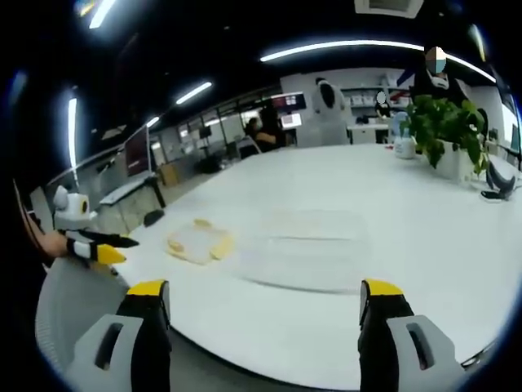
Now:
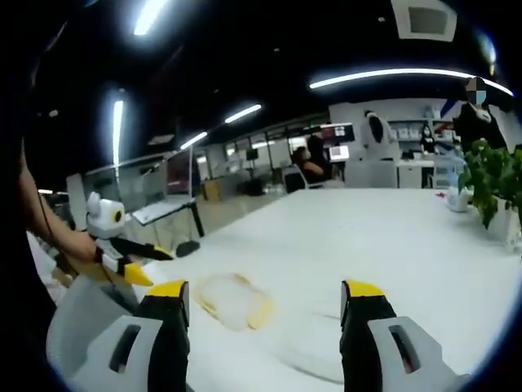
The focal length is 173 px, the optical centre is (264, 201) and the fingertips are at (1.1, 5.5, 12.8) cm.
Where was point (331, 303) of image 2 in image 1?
[288, 228]
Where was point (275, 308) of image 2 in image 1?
[235, 240]
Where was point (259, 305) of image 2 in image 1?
[221, 241]
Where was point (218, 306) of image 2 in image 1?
[185, 249]
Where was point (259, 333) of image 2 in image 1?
[224, 262]
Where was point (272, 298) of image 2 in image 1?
[234, 233]
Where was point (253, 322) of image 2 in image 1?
[217, 254]
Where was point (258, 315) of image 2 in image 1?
[222, 249]
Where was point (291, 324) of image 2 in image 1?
[252, 249]
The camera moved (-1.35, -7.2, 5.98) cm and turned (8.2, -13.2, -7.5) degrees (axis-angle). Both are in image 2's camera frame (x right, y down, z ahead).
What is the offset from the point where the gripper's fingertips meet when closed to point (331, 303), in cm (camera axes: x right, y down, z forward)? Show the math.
Match in image 1: (288, 228)
Lens distortion: too large to triangulate
Depth by eye: about 25.5 cm
Right of the camera: about 12.1 cm
Down from the camera: about 18.3 cm
From the fingertips = (right, down, depth) - fingertips = (12.1, 18.3, 25.5) - (1.1, 5.5, 12.8) = (11.0, 12.8, 12.7) cm
Between the fingers? no
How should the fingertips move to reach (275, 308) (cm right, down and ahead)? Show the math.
Match in image 1: (235, 240)
Lens distortion: too large to triangulate
Depth by eye: about 27.5 cm
Right of the camera: about 2.0 cm
Down from the camera: about 19.6 cm
From the fingertips = (right, down, depth) - fingertips = (2.0, 19.6, 27.5) - (1.1, 5.5, 12.8) = (0.9, 14.1, 14.7) cm
Between the fingers? no
